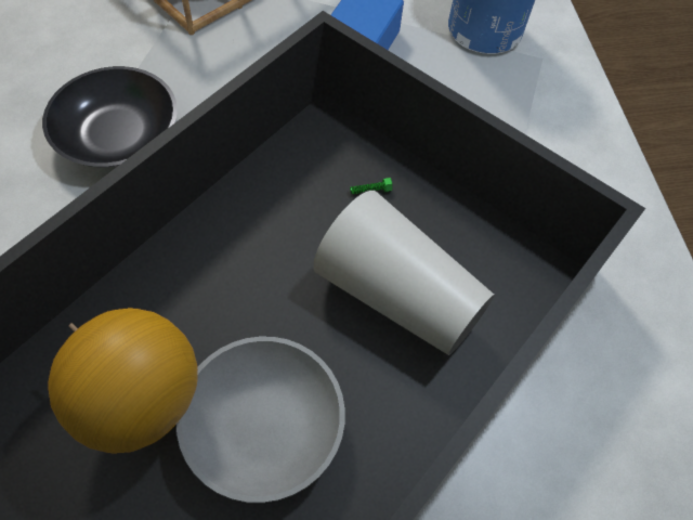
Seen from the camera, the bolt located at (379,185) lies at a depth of 48.2 cm.
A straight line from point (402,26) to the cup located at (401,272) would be 28.8 cm long.
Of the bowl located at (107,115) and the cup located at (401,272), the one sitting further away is the bowl.
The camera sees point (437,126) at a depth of 46.6 cm.
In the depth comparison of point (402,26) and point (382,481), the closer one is point (382,481).
